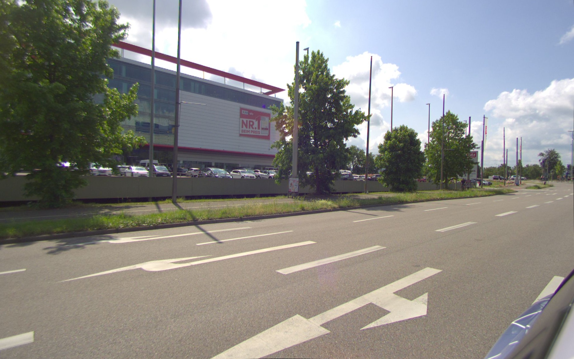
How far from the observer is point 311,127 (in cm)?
2139

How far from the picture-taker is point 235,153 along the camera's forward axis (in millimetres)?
79493

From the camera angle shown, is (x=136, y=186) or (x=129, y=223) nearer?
(x=129, y=223)

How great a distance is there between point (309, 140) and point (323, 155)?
2428mm

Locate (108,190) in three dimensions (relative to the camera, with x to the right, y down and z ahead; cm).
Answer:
(-1048, 84, 1777)

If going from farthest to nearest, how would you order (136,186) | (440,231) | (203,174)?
1. (203,174)
2. (136,186)
3. (440,231)

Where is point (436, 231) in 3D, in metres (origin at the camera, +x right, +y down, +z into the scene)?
(4.37, 1.52, 8.48)

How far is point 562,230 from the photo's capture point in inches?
342

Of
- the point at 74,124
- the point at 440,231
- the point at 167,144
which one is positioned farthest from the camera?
the point at 167,144

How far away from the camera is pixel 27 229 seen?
23.6 feet

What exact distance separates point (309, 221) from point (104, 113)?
961 cm

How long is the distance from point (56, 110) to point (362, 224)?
1140cm

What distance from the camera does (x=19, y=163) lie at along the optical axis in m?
10.6

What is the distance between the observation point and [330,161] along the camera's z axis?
1996 centimetres

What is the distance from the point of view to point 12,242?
679 cm

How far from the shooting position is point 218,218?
10272mm

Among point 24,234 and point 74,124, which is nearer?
point 24,234

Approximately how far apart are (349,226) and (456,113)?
38.3 m

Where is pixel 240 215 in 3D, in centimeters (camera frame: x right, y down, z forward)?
(-155, 139, 1083)

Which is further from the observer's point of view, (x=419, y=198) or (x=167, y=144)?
(x=167, y=144)

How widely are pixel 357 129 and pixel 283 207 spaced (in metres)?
10.0

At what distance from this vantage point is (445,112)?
35958 millimetres

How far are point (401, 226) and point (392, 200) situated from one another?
9182mm
